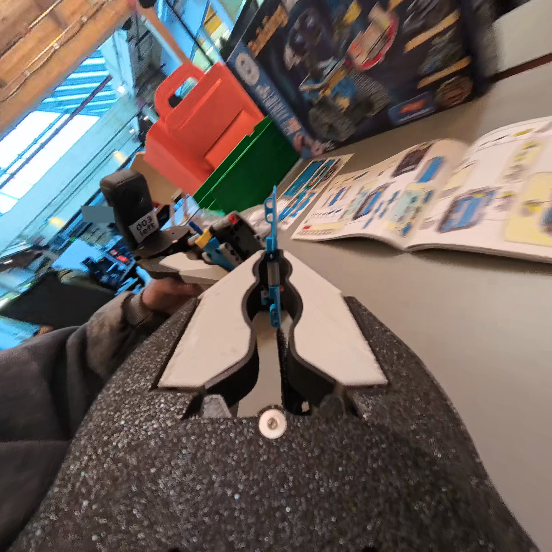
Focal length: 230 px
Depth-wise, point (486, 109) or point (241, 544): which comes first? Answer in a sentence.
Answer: Of point (486, 109) and point (241, 544), the one in front from the camera's view is point (241, 544).
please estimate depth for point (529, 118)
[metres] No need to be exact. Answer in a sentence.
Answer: From where the picture was taken, point (529, 118) is about 0.20 m away.
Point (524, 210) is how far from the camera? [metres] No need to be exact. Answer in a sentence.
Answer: The range from the camera to point (524, 210) is 0.15 m.
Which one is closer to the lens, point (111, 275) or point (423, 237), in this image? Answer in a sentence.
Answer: Of point (111, 275) and point (423, 237), the shallower in depth is point (423, 237).
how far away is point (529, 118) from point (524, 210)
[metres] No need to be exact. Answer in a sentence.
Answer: The segment joining point (524, 210) and point (529, 118) has a length of 0.12 m.
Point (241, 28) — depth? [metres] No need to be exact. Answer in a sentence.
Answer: The scene depth at point (241, 28) is 1.05 m.
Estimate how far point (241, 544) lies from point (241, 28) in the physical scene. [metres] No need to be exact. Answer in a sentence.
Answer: The segment joining point (241, 28) and point (241, 544) has a length of 1.54 m.
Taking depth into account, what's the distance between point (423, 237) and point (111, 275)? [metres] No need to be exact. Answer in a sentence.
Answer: distance from point (423, 237) to point (111, 275) is roughly 5.05 m
